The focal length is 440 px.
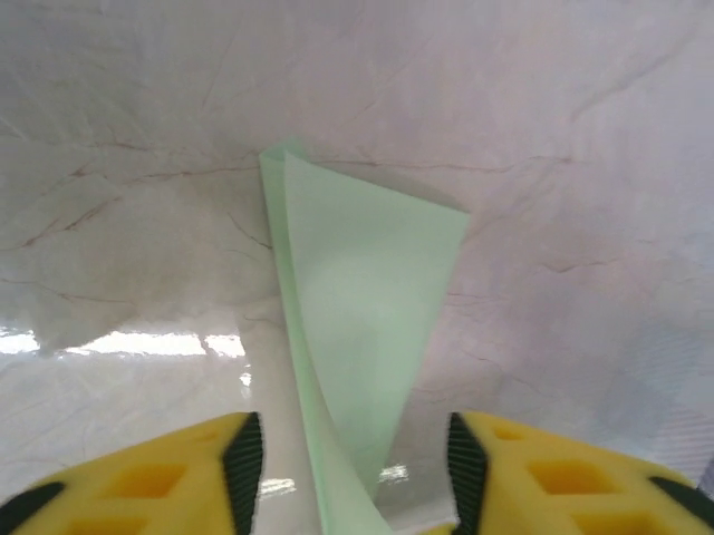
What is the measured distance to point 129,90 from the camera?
94mm

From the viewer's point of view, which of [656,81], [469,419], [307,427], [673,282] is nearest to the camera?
[469,419]

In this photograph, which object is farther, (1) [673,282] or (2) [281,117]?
(1) [673,282]

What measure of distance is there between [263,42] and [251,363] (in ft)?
0.29

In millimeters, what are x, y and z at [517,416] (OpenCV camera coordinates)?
(89, 79, 232)

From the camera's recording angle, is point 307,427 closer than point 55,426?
No

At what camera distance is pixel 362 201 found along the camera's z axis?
13.4 centimetres

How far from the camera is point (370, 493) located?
0.625 ft

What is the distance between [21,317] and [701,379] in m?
0.48

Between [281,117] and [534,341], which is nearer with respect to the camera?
[281,117]

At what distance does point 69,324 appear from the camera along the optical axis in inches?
4.11

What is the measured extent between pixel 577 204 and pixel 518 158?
50 mm

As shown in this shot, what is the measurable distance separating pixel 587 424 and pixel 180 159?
29.5cm

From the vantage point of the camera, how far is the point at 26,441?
109mm

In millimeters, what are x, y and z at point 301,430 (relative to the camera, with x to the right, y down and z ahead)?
(-17, 58, 155)

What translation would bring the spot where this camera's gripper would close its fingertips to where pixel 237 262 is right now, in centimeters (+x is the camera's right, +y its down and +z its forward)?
(-3.2, -3.7, 2.8)

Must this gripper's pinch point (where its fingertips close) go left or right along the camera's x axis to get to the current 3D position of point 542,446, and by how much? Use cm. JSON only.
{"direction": "right", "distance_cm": 3.1}

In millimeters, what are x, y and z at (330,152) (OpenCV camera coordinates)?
(-6, -33, 124)

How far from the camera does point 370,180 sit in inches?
5.27

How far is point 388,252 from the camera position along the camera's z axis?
146 millimetres

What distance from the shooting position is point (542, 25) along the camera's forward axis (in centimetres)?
14.7

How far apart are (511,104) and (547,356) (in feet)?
0.44

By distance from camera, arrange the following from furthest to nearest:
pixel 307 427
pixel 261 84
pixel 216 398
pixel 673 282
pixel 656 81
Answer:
pixel 673 282, pixel 656 81, pixel 307 427, pixel 216 398, pixel 261 84

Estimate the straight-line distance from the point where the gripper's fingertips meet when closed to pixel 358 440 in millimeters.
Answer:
87

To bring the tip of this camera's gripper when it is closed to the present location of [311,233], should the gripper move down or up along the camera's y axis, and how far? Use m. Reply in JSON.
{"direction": "up", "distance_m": 0.046}

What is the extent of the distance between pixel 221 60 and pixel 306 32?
2.3 cm

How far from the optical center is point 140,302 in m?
0.11
